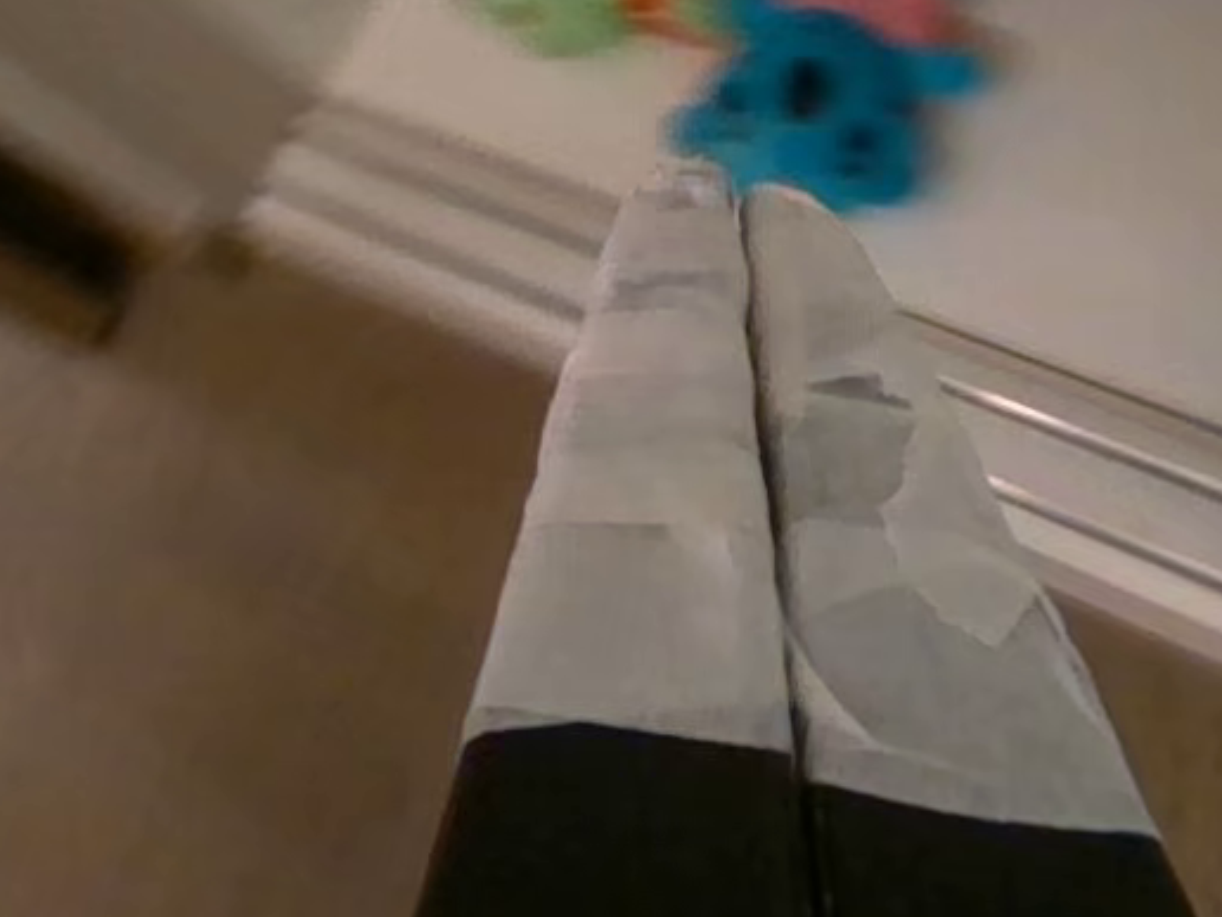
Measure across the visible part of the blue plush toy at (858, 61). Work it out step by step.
True span ≈ 12.9 cm
Endpoints: (730, 3), (937, 98)
Span in pixels = √((937 − 730)² + (98 − 3)²) = 228 px
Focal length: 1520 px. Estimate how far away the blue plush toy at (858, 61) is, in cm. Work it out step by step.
Distance = focal length × true span ÷ span in pixels = 1520 × 12.9 ÷ 228 = 86.0 cm
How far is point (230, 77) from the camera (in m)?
1.010
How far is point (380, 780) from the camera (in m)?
0.965
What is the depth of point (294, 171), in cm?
106.2
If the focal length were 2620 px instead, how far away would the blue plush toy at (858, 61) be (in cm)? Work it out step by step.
Distance = focal length × true span ÷ span in pixels = 2620 × 12.9 ÷ 228 = 148.2 cm
